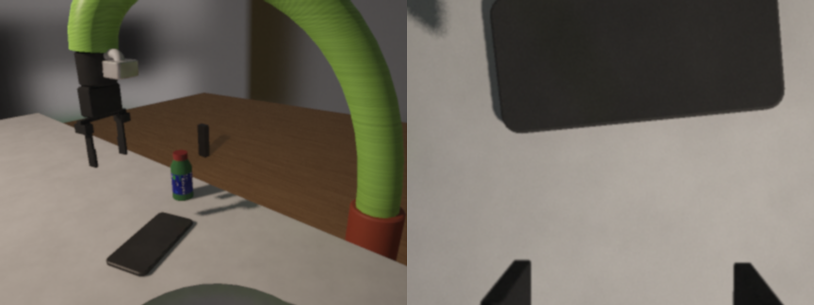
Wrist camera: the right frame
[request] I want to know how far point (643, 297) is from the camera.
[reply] 27.8 centimetres
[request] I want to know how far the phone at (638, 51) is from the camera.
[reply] 25.7 centimetres
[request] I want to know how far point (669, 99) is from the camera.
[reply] 25.8 centimetres
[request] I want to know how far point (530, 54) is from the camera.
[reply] 25.9 centimetres
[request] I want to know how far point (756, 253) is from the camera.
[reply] 27.2 centimetres
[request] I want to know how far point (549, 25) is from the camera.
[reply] 25.8 centimetres
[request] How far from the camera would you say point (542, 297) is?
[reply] 28.0 centimetres
